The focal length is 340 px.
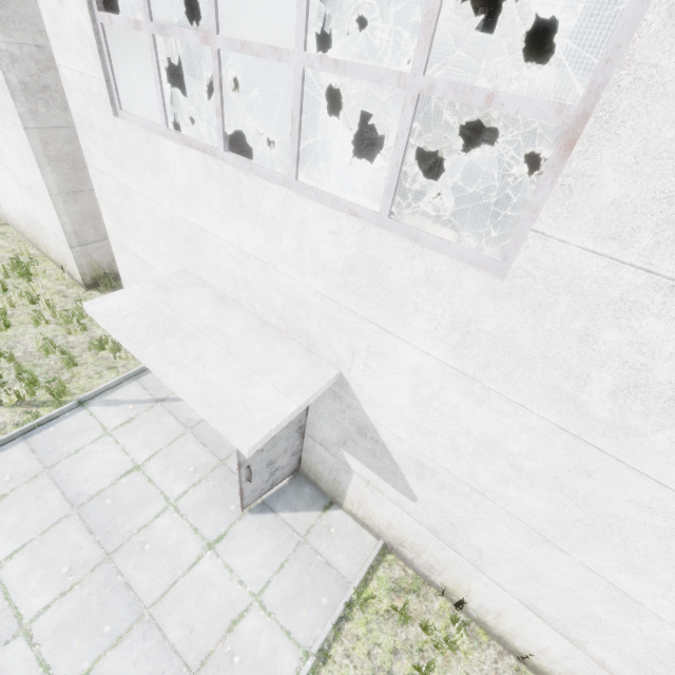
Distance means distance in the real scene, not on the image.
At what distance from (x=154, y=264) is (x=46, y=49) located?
5.04 metres

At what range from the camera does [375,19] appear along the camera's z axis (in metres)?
9.34

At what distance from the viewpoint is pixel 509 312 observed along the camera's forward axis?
2.64 meters

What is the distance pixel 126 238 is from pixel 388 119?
1013cm

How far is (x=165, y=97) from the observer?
4078 mm

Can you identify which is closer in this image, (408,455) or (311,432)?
(408,455)

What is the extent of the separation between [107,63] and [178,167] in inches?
65.6

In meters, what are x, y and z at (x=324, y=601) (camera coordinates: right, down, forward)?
(-0.19, 3.82, 4.88)

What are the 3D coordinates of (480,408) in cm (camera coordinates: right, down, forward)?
(136, 68, 321)

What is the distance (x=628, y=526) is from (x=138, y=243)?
7.57m

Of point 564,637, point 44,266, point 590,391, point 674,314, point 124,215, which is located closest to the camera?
point 674,314

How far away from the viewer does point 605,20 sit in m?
11.2

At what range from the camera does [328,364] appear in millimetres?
4258

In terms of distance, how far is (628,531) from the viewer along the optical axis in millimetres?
2854

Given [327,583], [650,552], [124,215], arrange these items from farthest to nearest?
[124,215]
[327,583]
[650,552]

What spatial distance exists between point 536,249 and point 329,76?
30.7ft

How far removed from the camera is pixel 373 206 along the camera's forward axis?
46.8 ft

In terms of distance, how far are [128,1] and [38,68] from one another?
3.10 m

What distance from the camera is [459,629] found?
478 cm

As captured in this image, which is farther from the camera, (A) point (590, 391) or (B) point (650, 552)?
(B) point (650, 552)

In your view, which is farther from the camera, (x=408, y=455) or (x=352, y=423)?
(x=352, y=423)

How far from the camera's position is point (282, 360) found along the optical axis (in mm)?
4195

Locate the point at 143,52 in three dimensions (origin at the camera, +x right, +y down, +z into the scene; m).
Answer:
(-3.23, -4.76, 5.64)
